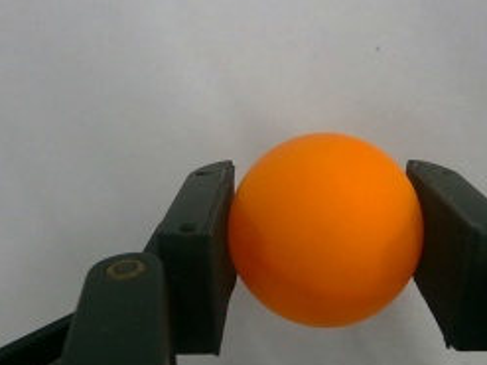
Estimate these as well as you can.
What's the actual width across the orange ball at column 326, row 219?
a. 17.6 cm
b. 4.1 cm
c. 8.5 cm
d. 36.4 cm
b
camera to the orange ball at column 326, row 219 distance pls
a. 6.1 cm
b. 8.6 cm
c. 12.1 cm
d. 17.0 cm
b
